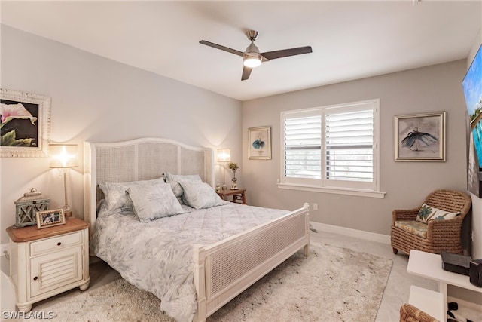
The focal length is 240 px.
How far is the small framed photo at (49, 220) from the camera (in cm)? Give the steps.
Edge pixels: (36, 220), (65, 216)
Physical size ≈ 29.5 cm
Apparent size = √((65 - 36)² + (220 - 216)²) = 29 px
Distance from the camera = focal length · physical size / apparent size = 240 · 29.5 / 29 = 244.1 cm
